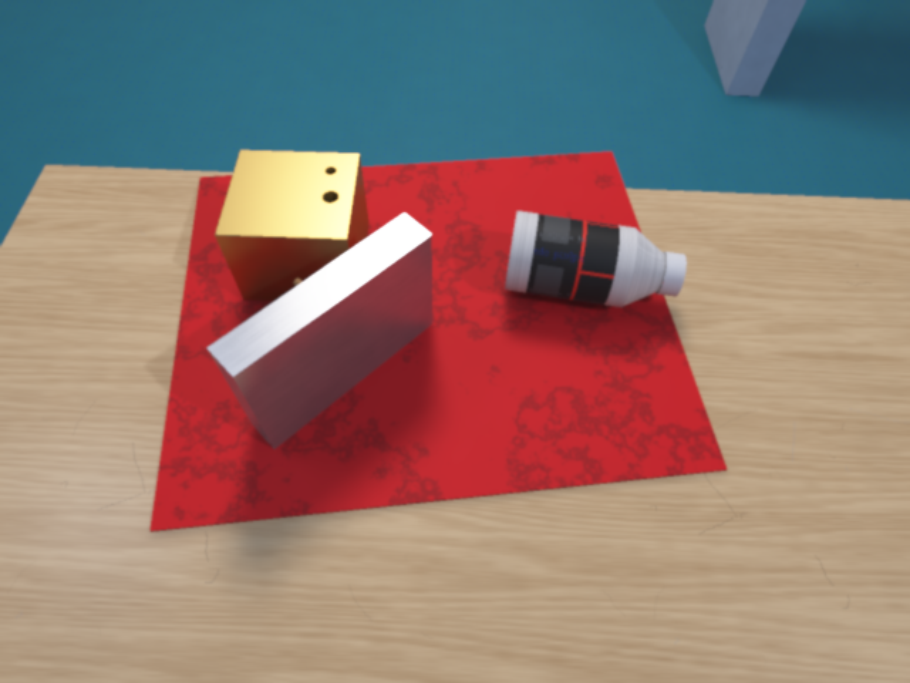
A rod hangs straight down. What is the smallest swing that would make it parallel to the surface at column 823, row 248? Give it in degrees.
90°
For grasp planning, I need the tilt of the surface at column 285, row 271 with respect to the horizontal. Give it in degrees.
90°
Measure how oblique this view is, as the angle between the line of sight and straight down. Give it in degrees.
32°
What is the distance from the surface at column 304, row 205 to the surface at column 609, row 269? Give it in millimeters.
205 millimeters
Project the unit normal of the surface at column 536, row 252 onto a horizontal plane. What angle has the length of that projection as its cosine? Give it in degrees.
51°
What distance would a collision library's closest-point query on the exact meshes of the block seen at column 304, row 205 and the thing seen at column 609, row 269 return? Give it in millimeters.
104 millimeters
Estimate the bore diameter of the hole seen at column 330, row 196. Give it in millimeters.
12 millimeters
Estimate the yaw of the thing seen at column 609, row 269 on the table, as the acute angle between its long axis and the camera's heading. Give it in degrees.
82°
